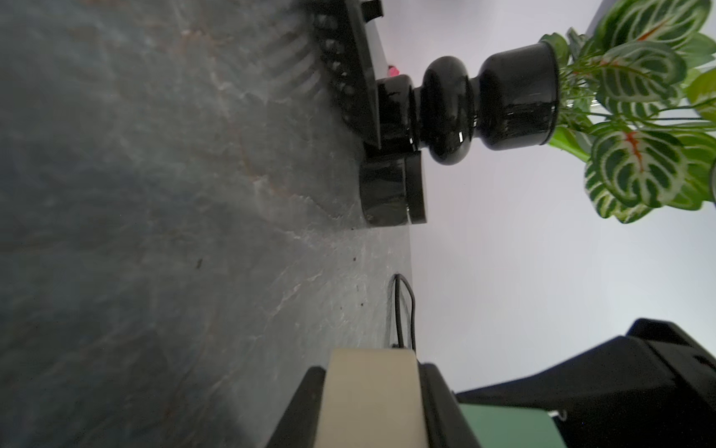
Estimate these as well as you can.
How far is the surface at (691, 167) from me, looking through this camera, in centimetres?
19.0 centimetres
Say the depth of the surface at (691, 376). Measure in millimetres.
89 millimetres
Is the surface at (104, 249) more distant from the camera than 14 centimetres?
nope
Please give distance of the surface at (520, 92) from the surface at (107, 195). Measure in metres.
0.291 metres
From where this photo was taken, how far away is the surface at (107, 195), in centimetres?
6.7 centimetres
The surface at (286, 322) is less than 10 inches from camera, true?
yep
